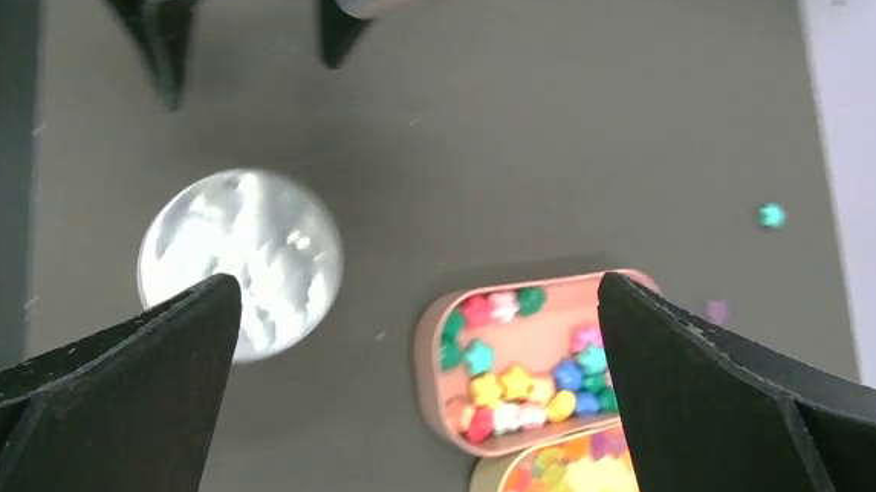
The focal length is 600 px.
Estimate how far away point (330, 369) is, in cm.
36.8
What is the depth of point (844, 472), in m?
0.06
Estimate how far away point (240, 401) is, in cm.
34.3
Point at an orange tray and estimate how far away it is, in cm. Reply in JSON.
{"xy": [534, 339], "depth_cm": 42.8}
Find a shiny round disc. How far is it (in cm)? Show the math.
Position in the image: (253, 225)
Endpoints: (164, 209), (328, 310)
Apparent size = sqrt((328 - 164)^2 + (310 - 209)^2) = 193 px
True size: about 8.4 cm
Depth = focal length * true size / apparent size = 600 * 8.4 / 193 = 26.1 cm
